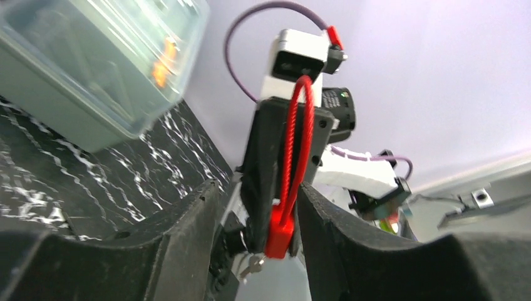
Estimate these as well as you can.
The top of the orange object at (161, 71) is 0.218 m above the table.
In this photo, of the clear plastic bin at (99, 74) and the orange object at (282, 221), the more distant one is the clear plastic bin.
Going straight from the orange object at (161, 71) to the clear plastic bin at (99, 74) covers 0.077 m.
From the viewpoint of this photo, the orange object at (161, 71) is 0.370 m away.
